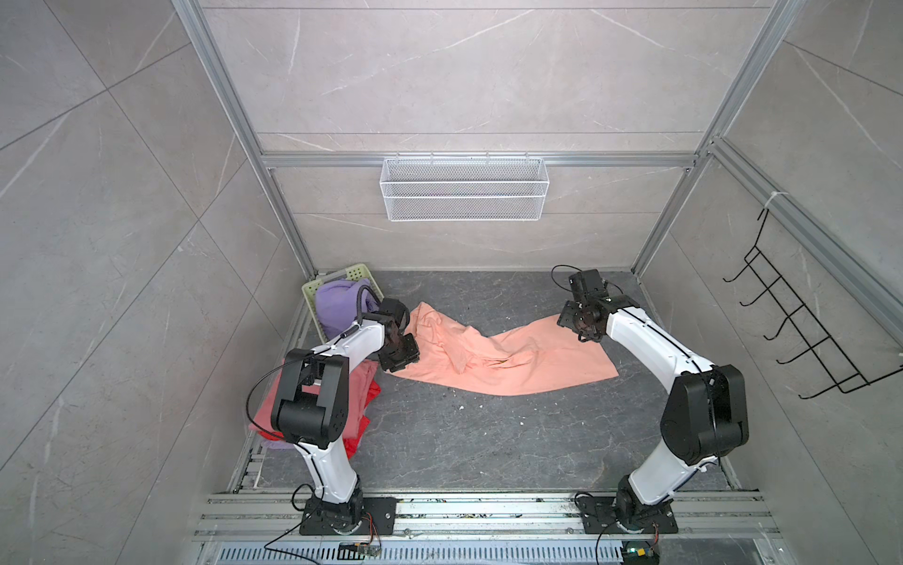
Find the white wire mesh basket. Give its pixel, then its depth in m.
(414, 193), 0.953 m
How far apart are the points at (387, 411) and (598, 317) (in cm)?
58.1
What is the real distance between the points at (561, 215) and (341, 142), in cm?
68.1
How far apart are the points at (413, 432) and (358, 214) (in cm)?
66.8
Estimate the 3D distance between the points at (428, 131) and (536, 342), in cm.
65.9
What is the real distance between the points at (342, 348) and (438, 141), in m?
0.618
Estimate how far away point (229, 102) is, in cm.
80.6
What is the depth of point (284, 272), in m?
1.094
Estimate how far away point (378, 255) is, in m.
1.208
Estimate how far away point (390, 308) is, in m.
0.795
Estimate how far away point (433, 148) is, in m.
0.925
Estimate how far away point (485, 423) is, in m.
0.885
